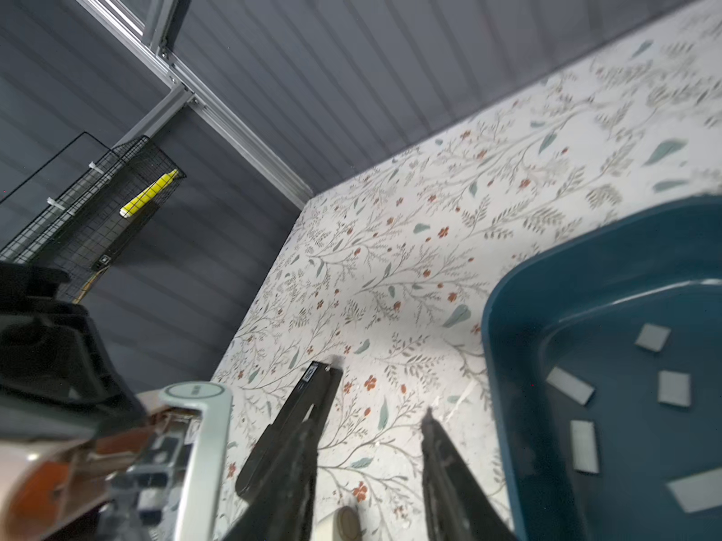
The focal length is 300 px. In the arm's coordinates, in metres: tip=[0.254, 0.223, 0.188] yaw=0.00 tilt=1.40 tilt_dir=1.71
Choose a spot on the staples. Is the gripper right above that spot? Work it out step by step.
Staples: at (584, 445)
Where the gripper would land: (506, 515)
Gap right in the picture: about 0.042 m
Gap up in the picture: about 0.036 m
Picture right, in the arm's axes = (cos(yaw), sin(yaw)) = (cos(0.00), sin(0.00)) = (1.000, 0.000)
Picture up, in the arm's axes = (-sin(yaw), cos(yaw)) = (0.000, 1.000)
Move = gap right * picture right + gap up * picture up = 0.042 * (1.000, 0.000) + 0.036 * (0.000, 1.000) = (0.042, 0.036) m
Goal = tip + move = (0.254, 0.223) + (0.042, 0.036) = (0.296, 0.259) m
Distance to move = sqrt(0.042^2 + 0.036^2) = 0.055 m
Lined up (within 0.02 m)? 0.055 >= 0.02, so no
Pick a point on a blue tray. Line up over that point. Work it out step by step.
Blue tray: at (506, 300)
Where the gripper would land: (506, 515)
Gap right in the picture: about 0.042 m
Gap up in the picture: about 0.115 m
Picture right, in the arm's axes = (cos(yaw), sin(yaw)) = (cos(0.00), sin(0.00)) = (1.000, 0.000)
Picture up, in the arm's axes = (-sin(yaw), cos(yaw)) = (0.000, 1.000)
Move = gap right * picture right + gap up * picture up = 0.042 * (1.000, 0.000) + 0.115 * (0.000, 1.000) = (0.042, 0.115) m
Goal = tip + move = (0.254, 0.223) + (0.042, 0.115) = (0.296, 0.338) m
Distance to move = sqrt(0.042^2 + 0.115^2) = 0.122 m
Lined up before moving (within 0.02 m)? 0.122 >= 0.02, so no
